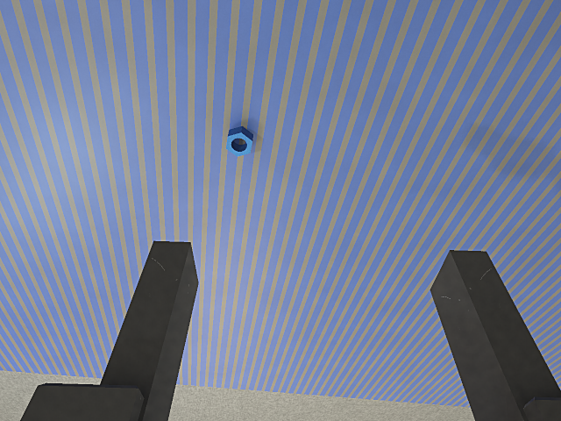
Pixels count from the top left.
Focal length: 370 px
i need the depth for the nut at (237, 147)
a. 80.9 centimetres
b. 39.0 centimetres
b. 39.0 centimetres
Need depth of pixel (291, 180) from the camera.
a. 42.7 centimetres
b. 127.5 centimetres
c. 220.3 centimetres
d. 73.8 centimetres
a. 42.7 centimetres
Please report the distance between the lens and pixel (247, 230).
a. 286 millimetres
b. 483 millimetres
b. 483 millimetres
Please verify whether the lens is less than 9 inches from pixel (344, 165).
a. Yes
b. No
b. No
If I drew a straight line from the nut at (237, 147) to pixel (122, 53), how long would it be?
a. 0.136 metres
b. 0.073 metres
a. 0.136 metres
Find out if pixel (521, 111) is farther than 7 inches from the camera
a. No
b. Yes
b. Yes
